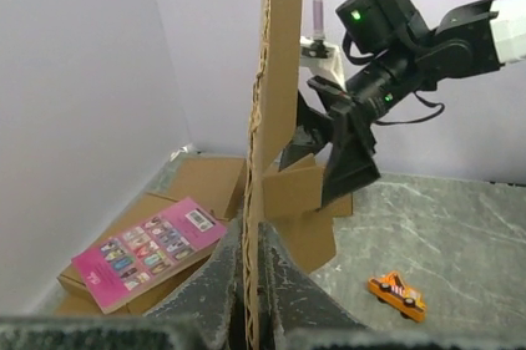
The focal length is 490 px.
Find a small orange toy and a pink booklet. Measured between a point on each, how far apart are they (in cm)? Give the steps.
Small orange toy: at (389, 287), depth ≈ 67.1 cm
Pink booklet: at (120, 268), depth ≈ 66.0 cm
Difference in the image plane ≈ 36.9 cm
Depth difference = 67.1 − 66.0 = 1.1 cm
Distance = √(difference in the image plane² + depth difference²) = √(36.9² + 1.1²) = 36.9 cm
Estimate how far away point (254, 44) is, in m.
0.928
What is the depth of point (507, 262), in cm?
70.5
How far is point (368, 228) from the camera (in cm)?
80.4
